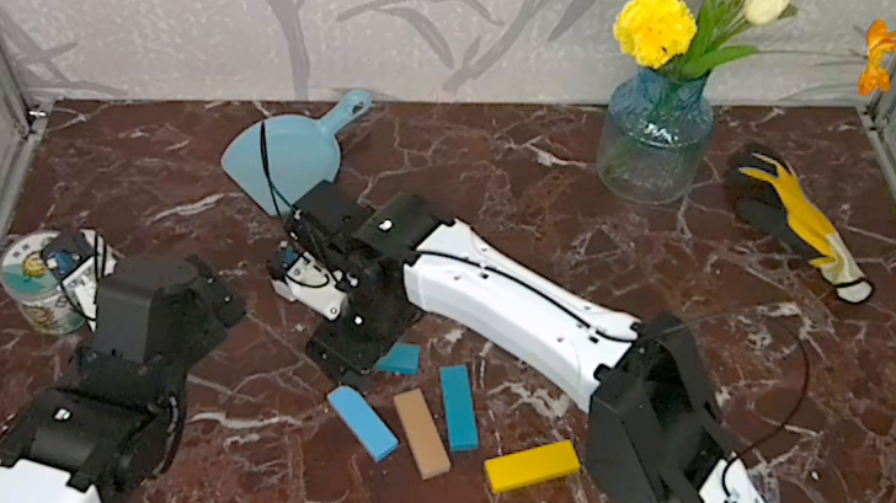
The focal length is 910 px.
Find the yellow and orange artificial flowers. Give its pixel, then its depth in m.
(678, 11), 0.892 m
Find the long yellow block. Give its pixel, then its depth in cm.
(507, 470), 91.1 cm
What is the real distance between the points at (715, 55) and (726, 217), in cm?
22.8
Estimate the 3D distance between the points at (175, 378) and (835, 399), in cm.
70.1
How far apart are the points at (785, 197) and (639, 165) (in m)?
0.177
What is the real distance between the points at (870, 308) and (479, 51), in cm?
56.7
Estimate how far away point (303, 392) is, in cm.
96.7
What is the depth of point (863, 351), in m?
1.003
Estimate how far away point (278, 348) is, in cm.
100.5
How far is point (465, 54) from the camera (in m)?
1.213
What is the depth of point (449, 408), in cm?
93.9
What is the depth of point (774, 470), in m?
0.914
